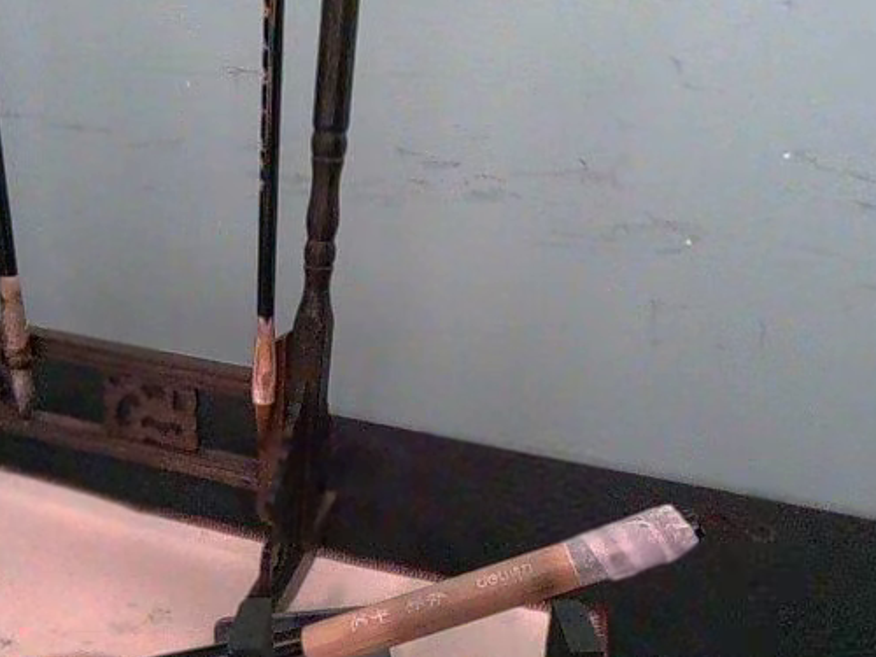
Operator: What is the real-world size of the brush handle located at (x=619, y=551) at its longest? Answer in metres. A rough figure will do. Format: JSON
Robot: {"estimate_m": 0.11}
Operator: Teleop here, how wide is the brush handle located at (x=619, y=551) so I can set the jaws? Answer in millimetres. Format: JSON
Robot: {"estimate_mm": 12}
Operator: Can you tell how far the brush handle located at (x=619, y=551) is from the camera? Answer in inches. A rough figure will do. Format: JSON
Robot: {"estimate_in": 7}
